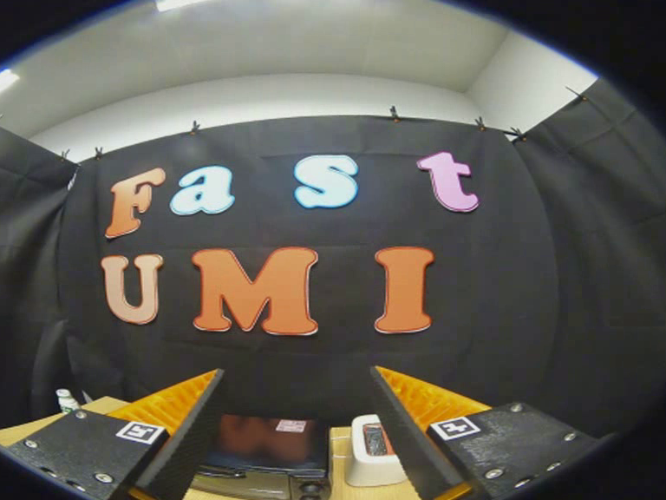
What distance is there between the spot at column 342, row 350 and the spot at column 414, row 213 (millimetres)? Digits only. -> 491
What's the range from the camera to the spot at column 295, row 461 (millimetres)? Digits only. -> 361
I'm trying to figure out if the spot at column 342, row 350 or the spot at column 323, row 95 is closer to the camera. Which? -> spot at column 342, row 350
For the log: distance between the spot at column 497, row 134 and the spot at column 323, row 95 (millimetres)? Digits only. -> 904
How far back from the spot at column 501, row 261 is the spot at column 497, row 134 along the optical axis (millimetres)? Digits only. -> 126
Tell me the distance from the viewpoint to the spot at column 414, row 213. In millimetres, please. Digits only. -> 818
